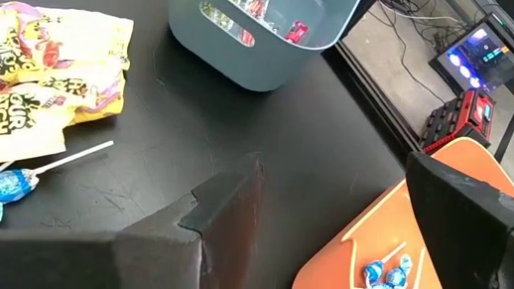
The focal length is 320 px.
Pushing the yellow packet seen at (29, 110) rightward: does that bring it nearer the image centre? yes
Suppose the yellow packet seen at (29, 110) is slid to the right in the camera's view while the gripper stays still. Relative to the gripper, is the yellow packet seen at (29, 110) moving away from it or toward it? toward it
